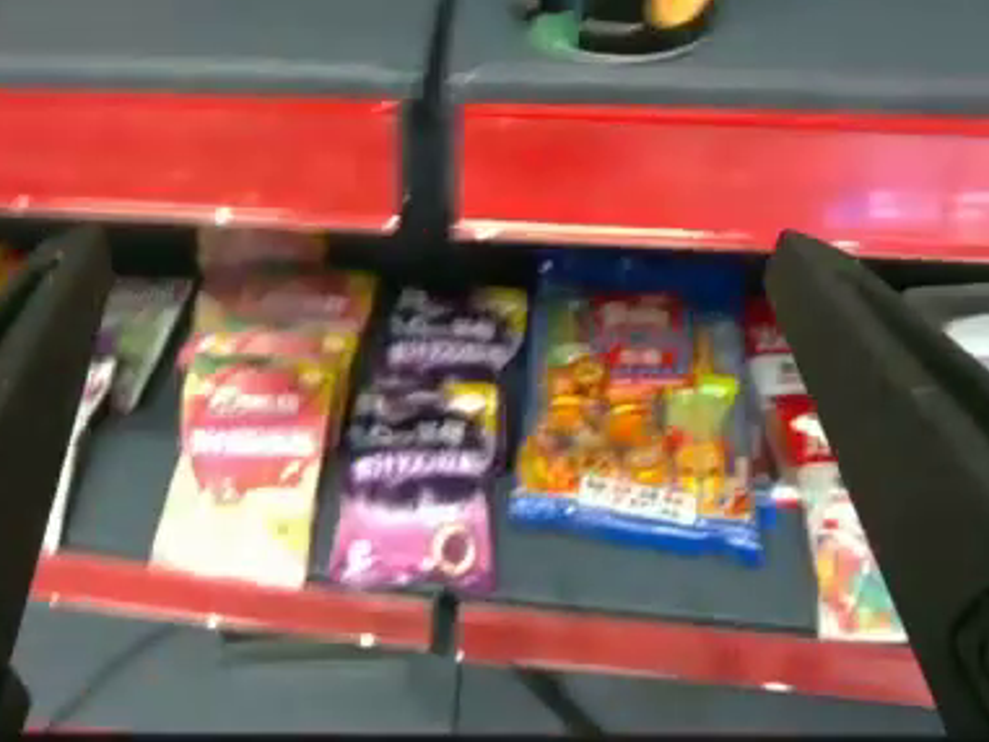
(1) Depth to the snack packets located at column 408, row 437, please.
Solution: 626 millimetres.
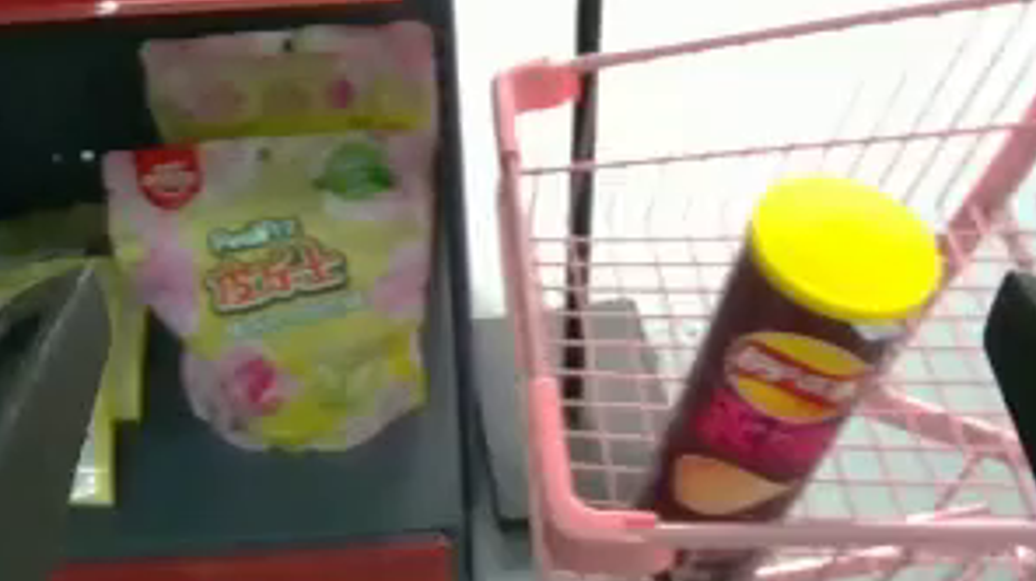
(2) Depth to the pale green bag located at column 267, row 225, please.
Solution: 626 millimetres.
